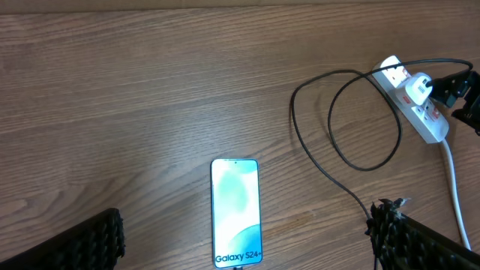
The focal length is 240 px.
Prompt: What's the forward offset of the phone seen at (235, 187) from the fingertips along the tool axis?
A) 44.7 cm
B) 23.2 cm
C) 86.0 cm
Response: B

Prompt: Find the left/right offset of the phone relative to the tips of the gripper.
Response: left by 0.7 cm

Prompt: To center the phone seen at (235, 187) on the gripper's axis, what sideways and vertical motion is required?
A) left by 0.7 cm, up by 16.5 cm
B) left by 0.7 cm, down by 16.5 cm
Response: B

